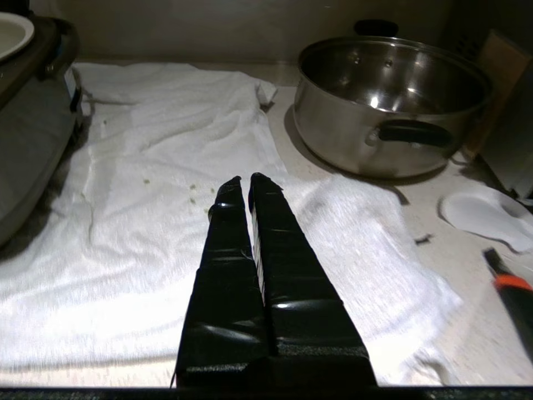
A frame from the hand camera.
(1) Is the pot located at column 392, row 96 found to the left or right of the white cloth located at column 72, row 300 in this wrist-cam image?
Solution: Right
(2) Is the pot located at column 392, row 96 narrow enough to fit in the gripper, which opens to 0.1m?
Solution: No
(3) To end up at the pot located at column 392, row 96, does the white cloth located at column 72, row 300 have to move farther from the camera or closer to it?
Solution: Farther
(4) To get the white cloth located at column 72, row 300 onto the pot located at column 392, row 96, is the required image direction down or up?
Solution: Up
